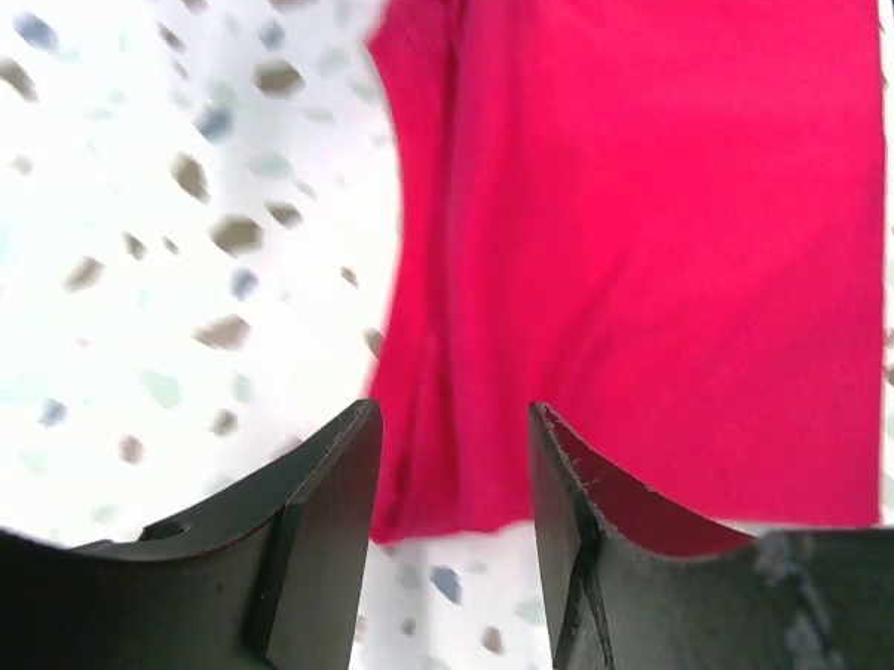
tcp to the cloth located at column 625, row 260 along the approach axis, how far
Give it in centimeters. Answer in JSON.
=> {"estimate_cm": 8.9}
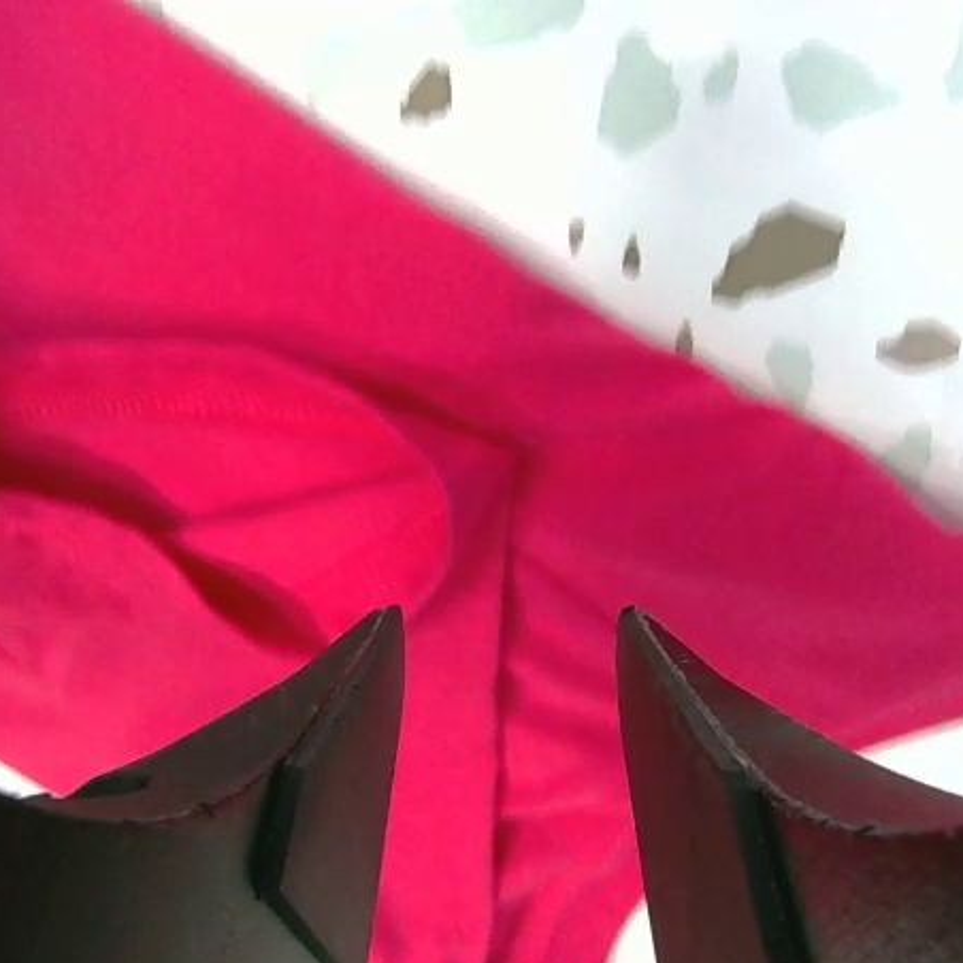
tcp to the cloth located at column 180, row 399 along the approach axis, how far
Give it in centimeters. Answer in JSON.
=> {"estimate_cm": 6.2}
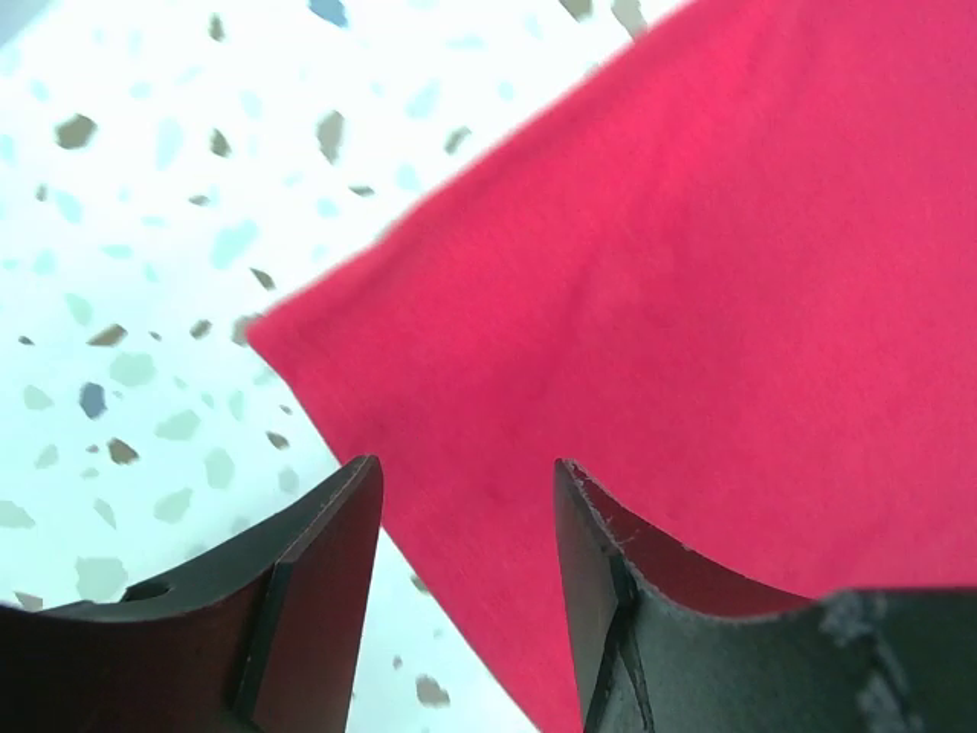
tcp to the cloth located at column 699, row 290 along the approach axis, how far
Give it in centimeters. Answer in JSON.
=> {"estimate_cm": 10.9}
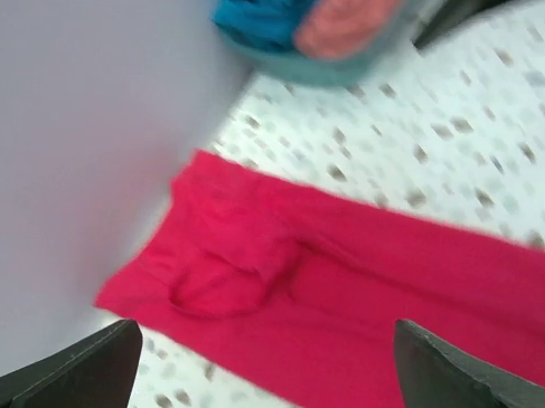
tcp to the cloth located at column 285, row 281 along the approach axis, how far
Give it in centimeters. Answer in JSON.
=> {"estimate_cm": 21.8}
